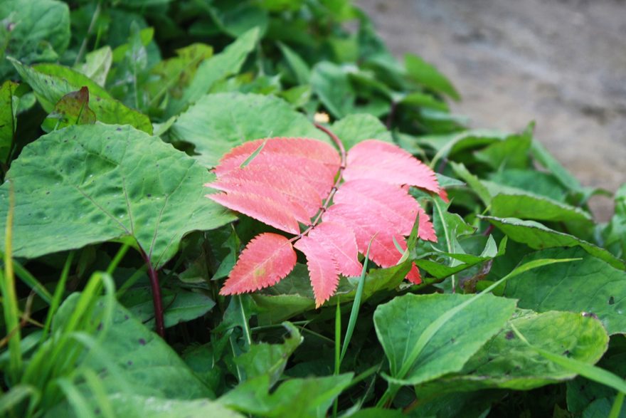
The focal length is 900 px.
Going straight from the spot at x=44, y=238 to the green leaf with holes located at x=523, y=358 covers 21.8cm.
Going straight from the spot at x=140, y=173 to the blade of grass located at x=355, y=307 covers 12.1cm.
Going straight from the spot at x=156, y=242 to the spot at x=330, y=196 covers 9.4cm.
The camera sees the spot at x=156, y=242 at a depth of 41.4cm.
